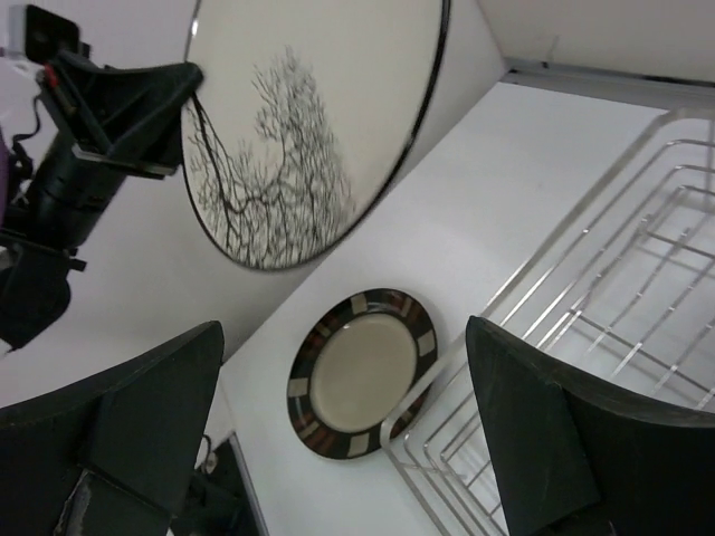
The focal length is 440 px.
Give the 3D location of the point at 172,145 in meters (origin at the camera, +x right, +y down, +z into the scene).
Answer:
(-0.139, -0.093, 0.325)

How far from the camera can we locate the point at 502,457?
4.44 inches

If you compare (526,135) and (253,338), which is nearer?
(526,135)

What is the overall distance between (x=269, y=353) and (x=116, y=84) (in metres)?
0.462

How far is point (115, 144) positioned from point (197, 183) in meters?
0.082

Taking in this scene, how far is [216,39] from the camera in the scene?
0.910 feet

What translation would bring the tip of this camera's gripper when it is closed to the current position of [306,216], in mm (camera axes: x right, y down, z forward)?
(-20, -45, 59)

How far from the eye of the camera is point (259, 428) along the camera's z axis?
2.018ft

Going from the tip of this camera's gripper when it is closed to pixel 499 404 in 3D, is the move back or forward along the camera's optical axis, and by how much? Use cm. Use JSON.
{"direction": "back", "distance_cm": 3.5}

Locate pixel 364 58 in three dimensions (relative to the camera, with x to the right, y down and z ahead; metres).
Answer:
(0.002, -0.090, 0.186)

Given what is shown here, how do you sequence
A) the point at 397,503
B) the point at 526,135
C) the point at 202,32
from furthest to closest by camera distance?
the point at 526,135 → the point at 397,503 → the point at 202,32

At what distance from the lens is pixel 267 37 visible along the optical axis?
0.775ft

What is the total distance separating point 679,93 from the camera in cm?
53.1

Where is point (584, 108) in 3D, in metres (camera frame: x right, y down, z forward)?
(0.310, -0.224, 0.603)

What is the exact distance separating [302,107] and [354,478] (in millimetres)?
415

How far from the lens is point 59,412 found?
73 mm

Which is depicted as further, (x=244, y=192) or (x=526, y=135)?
(x=526, y=135)

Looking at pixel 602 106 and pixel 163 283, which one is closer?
pixel 602 106

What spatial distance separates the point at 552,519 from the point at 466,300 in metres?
0.464

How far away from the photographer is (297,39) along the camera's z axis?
216 millimetres

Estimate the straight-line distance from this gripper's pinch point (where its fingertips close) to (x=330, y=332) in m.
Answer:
0.481

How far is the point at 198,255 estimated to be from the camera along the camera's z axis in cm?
69.5

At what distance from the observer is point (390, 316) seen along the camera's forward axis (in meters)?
0.577

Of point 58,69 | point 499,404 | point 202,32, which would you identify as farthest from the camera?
point 58,69

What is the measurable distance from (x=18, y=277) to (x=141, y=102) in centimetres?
16.9

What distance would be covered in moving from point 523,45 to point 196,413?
2.534 ft

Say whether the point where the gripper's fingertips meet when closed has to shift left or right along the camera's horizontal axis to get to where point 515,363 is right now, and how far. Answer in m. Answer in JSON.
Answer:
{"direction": "right", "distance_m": 0.041}
